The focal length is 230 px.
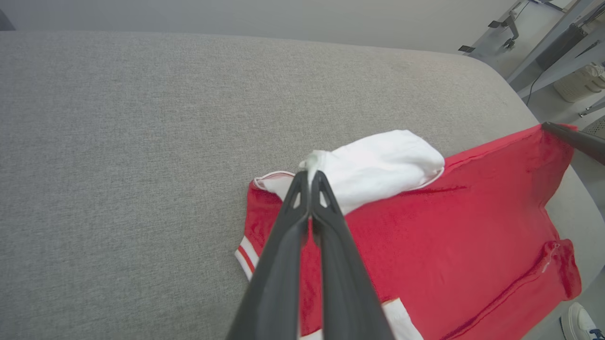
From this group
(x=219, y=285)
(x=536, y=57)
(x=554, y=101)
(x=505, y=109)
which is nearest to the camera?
(x=219, y=285)

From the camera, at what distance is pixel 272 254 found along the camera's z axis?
6.2 centimetres

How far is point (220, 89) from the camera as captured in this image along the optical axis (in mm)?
262

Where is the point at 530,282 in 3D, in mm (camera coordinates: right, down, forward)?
(278, 149, 265)

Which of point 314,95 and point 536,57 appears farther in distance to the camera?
point 536,57

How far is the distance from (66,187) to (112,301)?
0.098 metres

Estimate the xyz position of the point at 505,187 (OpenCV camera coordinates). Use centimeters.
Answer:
(28.8, 3.8, 31.7)

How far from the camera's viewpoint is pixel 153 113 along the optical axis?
0.226m

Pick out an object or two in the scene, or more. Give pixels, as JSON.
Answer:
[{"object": "white basket", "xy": [579, 82]}]

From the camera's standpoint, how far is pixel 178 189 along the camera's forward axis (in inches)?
7.85

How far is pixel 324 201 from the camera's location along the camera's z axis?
88 mm

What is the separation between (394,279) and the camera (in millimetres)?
218

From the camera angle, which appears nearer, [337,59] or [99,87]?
[99,87]

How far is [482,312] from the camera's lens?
23.4cm

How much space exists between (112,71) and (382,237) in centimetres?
33.2

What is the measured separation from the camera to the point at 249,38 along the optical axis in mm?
340

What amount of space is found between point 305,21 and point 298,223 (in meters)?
0.587

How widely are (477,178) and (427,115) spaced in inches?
4.41
